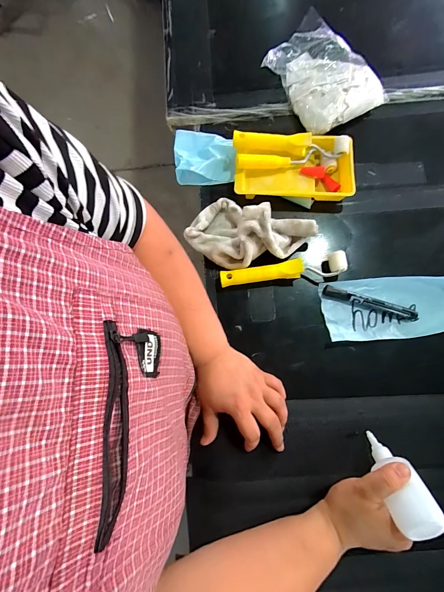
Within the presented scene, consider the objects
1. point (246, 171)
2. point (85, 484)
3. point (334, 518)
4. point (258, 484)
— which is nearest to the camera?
point (85, 484)

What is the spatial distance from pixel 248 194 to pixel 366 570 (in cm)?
56.0

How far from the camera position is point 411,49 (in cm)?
59.6

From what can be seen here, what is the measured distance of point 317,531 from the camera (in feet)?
1.029

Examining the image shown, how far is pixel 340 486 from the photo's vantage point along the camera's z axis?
337mm

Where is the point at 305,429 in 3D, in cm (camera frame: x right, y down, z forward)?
(12.2, 19.4, 40.7)

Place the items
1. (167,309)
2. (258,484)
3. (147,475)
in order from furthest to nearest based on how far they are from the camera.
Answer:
1. (258,484)
2. (167,309)
3. (147,475)

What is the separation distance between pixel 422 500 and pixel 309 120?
0.571 m

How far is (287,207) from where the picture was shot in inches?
19.82

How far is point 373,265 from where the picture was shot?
1.580 feet

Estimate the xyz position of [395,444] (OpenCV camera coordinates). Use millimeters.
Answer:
(245, 209, 394)

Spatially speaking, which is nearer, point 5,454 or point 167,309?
point 5,454

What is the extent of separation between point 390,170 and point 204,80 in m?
0.429

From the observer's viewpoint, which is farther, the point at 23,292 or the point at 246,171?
the point at 246,171

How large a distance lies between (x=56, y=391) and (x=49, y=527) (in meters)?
0.067

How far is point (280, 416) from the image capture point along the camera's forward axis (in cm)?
38.8

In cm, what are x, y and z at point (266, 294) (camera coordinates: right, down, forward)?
(7.4, -0.2, 46.4)

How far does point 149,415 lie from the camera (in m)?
0.213

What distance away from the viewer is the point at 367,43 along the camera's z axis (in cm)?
60.5

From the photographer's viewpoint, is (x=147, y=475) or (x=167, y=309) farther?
(x=167, y=309)

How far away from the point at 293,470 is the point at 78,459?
13.03 inches

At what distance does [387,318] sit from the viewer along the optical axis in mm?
445

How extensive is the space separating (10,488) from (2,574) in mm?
34
